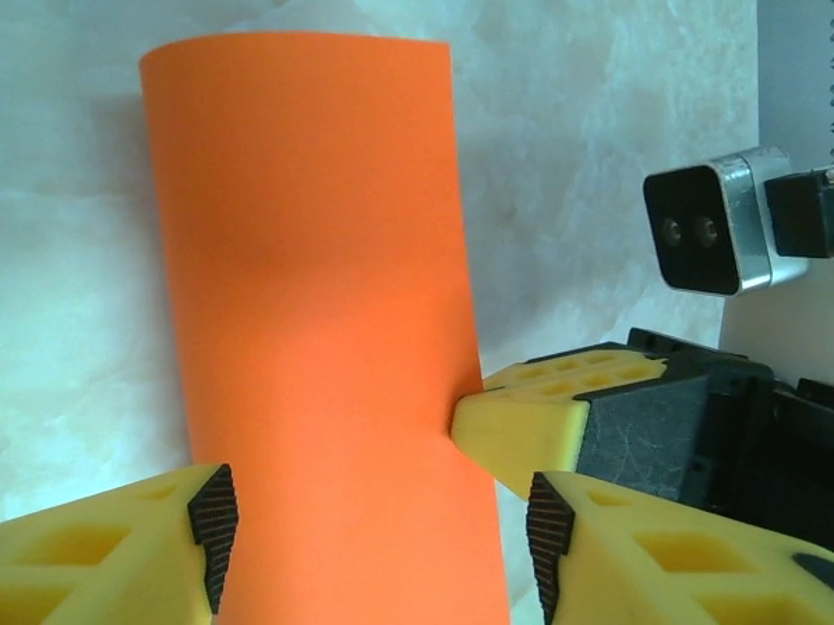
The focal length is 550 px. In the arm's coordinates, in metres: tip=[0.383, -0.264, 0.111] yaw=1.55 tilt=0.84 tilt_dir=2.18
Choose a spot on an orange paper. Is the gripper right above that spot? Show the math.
Orange paper: at (306, 168)
Where the gripper would land: (210, 423)
Offset right in the image: about 0.012 m
Offset up in the image: about 0.065 m
Image right, in the arm's axes = (cos(yaw), sin(yaw)) = (cos(1.55), sin(1.55)) = (0.021, 1.000)
Image up, in the arm's axes = (-sin(yaw), cos(yaw)) = (-1.000, 0.021)
Move = offset right * image right + offset up * image up = 0.012 * (0.021, 1.000) + 0.065 * (-1.000, 0.021) = (-0.065, 0.013) m
Target = tip + move = (0.383, -0.264) + (-0.065, 0.013) = (0.318, -0.251) m
Distance to move = sqrt((-0.065)^2 + 0.013^2) = 0.066 m
Lined up (within 0.02 m)? 0.066 >= 0.02, so no
